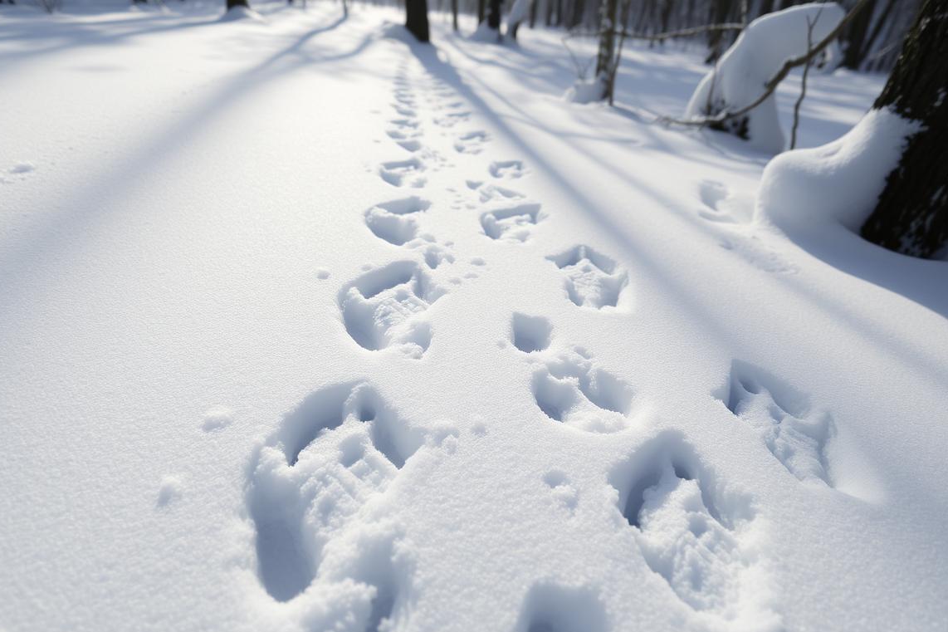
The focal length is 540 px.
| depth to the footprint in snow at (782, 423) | 80.4cm |
